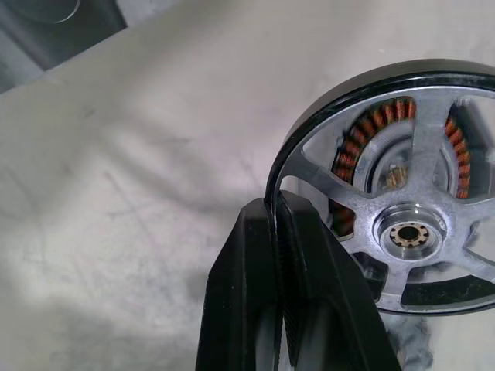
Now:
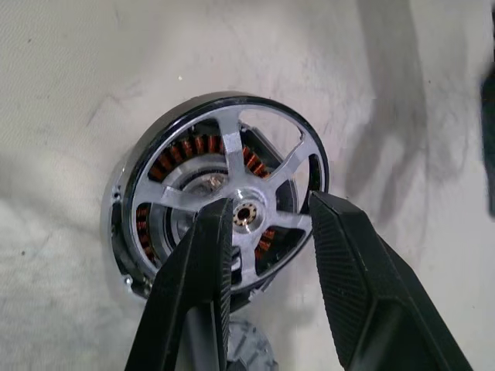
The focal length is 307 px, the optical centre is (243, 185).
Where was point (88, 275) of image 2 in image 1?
hidden
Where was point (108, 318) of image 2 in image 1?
hidden
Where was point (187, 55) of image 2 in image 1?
[393, 19]
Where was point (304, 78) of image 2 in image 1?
out of view
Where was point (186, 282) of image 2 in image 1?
on the gripper
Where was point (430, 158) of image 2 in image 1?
out of view
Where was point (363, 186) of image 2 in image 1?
out of view
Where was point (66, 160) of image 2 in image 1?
hidden
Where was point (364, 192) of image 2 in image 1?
out of view
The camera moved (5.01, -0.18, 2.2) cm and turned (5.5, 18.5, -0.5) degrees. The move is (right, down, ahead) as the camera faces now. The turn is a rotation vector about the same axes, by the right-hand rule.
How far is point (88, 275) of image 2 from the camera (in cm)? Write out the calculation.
In image 1: hidden, so can't triangulate
Depth by eye ≈ 12.7 cm
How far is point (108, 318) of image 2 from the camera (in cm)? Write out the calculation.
In image 1: hidden, so can't triangulate
Depth by eye ≈ 13.2 cm
